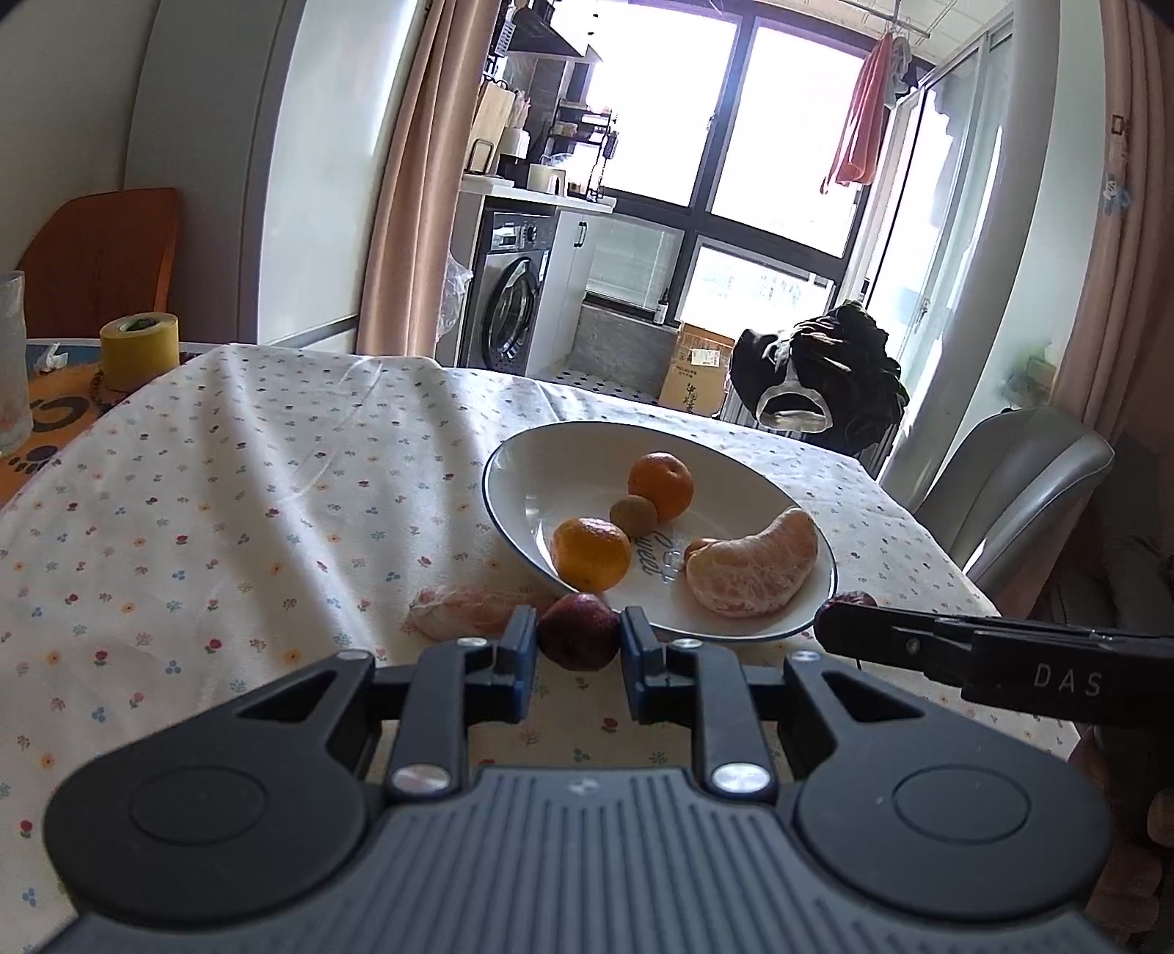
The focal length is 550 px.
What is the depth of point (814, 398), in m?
1.163
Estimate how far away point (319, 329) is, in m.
1.004
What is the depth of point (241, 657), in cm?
18.7
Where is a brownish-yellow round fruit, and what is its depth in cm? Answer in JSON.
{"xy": [633, 514], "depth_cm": 32.0}
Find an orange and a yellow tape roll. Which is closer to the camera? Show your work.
Orange: pixel (588, 551), depth ≈ 25.9 cm
Yellow tape roll: pixel (140, 346), depth ≈ 33.6 cm
Compare the depths: 25.9 < 33.6
Answer: orange
